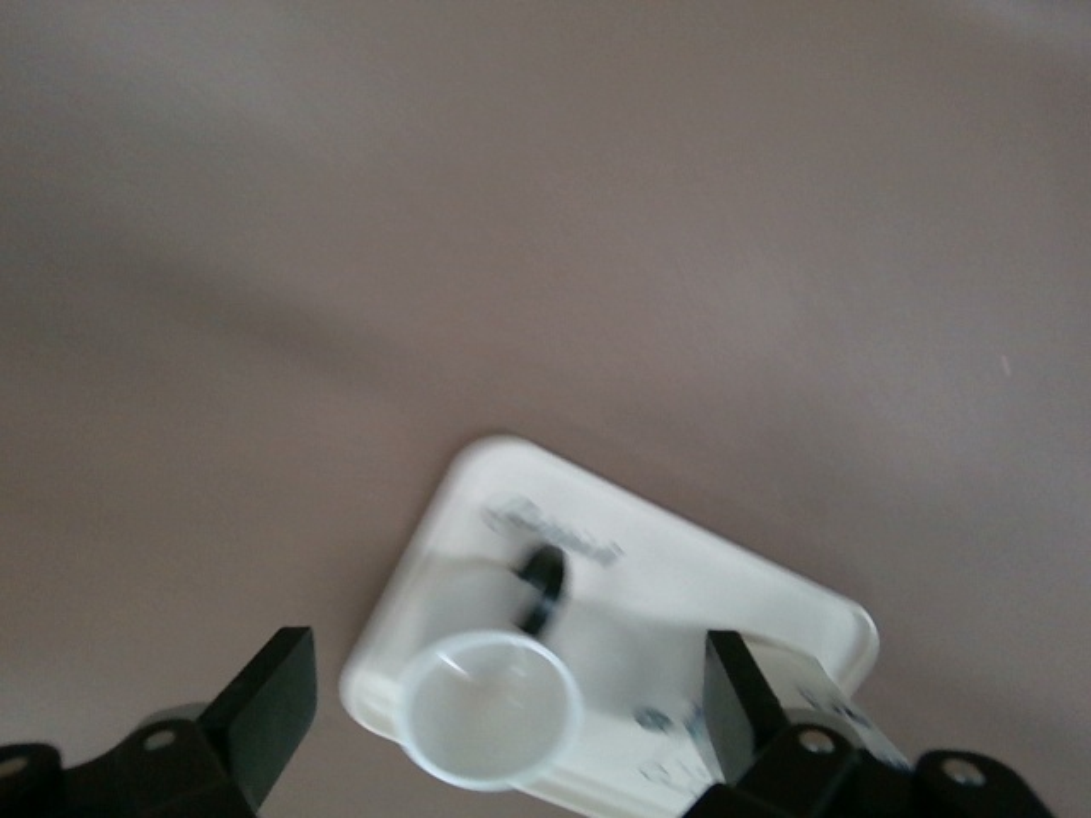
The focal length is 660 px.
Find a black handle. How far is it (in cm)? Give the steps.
Pixel: (542, 570)
Edge pixels: (540, 546), (540, 633)
Apparent size = 633 - 546 = 87 px
True size ≈ 5.7 cm
Distance from the camera = focal length * true size / apparent size = 660 * 5.7 / 87 = 43.2 cm
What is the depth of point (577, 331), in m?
0.382
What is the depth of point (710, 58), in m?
0.349
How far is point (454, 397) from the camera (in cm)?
38.6
